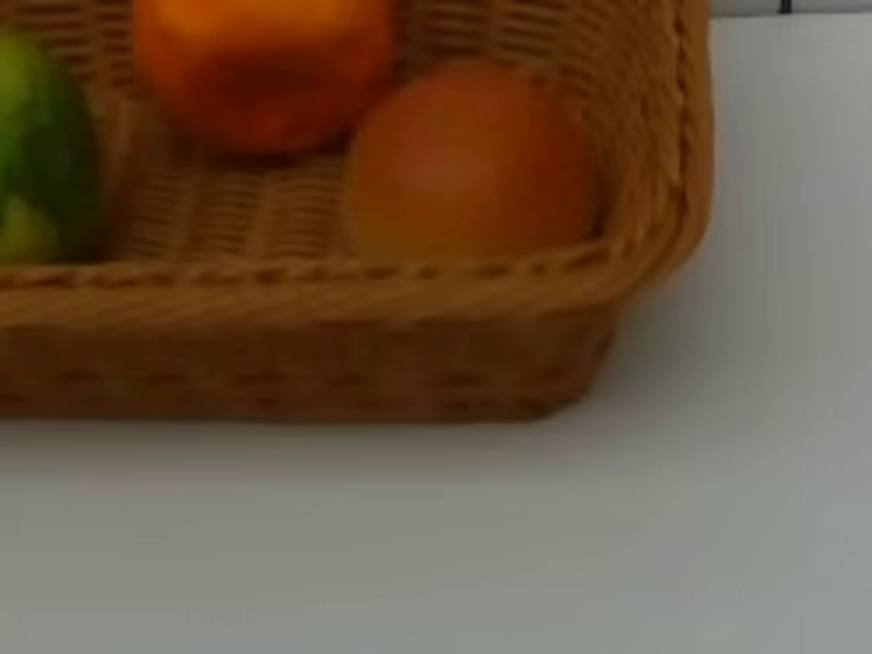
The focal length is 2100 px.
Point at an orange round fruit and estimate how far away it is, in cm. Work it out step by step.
Position in the image: (260, 1)
Endpoints: (134, 24), (390, 24)
Apparent size = 390 - 134 = 256 px
Real size: about 7.0 cm
Depth = focal length * real size / apparent size = 2100 * 7.0 / 256 = 57.4 cm
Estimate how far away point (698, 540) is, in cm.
51.0
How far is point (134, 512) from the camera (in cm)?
53.0
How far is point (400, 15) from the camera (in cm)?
61.1
